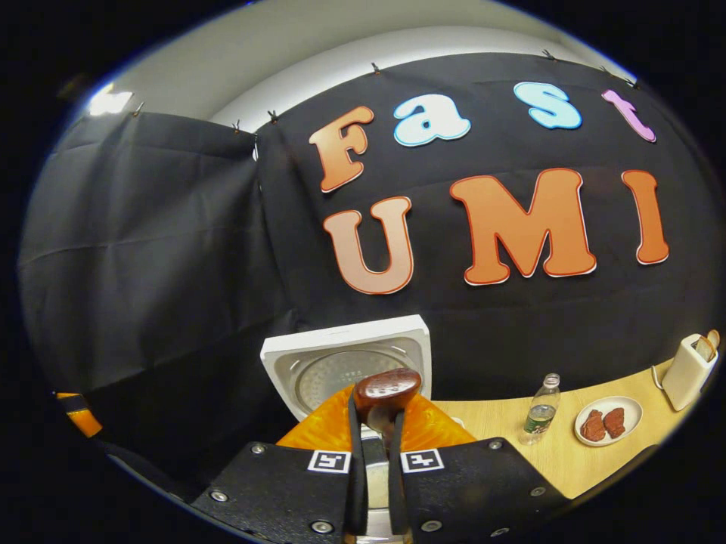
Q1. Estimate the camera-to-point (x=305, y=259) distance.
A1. 83.7 centimetres.

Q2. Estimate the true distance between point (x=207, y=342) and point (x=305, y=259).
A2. 52.8 centimetres.

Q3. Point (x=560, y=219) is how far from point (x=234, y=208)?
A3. 106.3 centimetres.

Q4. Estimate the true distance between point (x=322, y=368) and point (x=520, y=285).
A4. 51.9 centimetres.

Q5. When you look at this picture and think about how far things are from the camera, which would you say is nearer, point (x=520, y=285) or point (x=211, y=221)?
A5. Point (x=520, y=285).

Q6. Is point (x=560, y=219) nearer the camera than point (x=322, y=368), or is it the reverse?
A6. Point (x=322, y=368).

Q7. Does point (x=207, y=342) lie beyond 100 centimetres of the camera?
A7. No.

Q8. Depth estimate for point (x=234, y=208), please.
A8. 81.8 centimetres.

